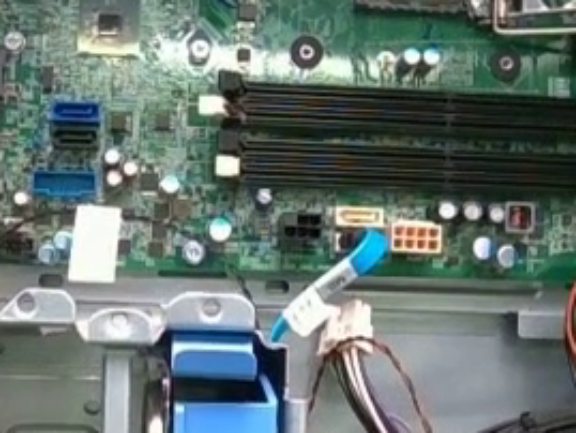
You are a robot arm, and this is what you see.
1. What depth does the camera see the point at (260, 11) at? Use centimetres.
32.2 cm
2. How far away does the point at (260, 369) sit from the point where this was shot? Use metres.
0.180 m
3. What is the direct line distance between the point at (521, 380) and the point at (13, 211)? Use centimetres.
20.4 cm
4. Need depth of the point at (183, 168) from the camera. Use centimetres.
31.0 cm
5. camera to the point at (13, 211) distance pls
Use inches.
11.7 in
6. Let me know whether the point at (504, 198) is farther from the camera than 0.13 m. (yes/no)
Yes
